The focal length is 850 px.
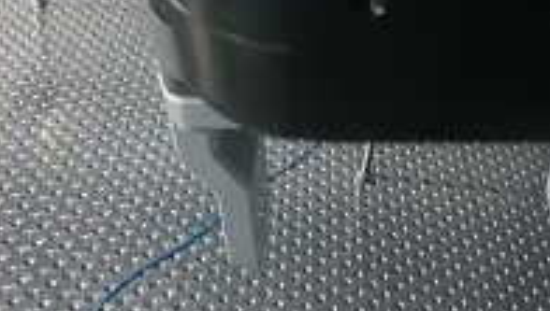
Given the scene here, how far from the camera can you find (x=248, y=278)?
63.3cm

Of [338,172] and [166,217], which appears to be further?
[338,172]

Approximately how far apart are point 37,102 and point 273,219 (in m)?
0.254

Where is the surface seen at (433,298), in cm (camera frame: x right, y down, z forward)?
(12.0, 10.8, 63.3)

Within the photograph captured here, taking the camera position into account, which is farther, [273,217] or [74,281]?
[273,217]

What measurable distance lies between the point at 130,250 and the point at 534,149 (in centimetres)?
40.3

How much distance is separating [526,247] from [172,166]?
12.03 inches

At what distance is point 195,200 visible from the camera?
0.700 m

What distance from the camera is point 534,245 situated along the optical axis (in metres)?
0.694

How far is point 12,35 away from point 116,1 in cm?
13.0

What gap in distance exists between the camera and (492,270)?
2.181 ft

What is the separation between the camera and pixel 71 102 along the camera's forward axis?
79.8cm

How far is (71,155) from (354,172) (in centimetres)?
24.1

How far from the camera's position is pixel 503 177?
2.527 ft

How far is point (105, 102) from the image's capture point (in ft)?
2.638

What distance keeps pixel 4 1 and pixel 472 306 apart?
1.960 ft

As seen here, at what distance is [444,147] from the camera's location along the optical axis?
0.799 metres

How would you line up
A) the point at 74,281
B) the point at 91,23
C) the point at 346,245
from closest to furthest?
the point at 74,281 < the point at 346,245 < the point at 91,23

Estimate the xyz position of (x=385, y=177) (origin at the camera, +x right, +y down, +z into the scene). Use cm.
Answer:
(9.8, 2.0, 75.2)

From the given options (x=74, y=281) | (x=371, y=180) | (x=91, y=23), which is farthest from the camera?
(x=91, y=23)

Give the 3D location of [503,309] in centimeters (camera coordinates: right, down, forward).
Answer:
(17.3, 11.7, 62.8)

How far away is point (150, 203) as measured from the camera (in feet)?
2.270
